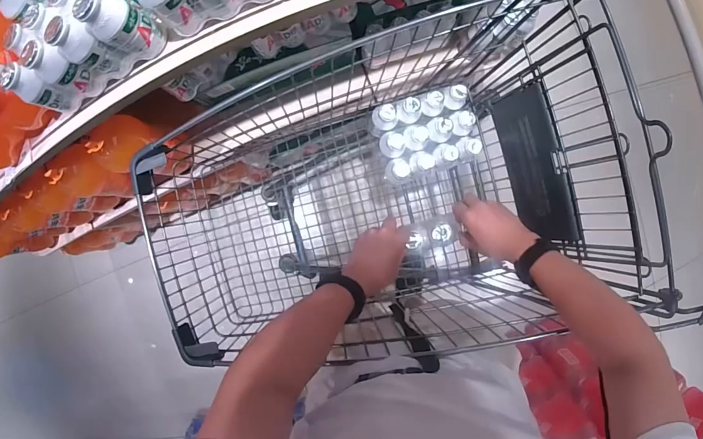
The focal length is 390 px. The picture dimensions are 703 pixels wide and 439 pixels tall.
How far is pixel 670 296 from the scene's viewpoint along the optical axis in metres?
0.36

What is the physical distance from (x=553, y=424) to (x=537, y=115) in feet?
2.39

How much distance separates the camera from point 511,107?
23.59 inches

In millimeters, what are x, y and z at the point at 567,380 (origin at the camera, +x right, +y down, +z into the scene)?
(623, 488, 948)

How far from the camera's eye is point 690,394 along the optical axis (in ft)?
1.82

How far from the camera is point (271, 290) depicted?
2.713 feet

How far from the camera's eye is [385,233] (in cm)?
55.6

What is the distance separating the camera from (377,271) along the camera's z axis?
0.53 meters

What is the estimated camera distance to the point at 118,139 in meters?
0.58

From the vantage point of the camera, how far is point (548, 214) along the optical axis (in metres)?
0.58

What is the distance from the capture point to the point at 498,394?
1.191ft

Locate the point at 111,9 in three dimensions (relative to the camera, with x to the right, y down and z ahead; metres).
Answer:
(-0.261, -0.214, 0.304)

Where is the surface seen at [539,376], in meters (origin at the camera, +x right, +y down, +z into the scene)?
(0.545, 0.478, 0.987)
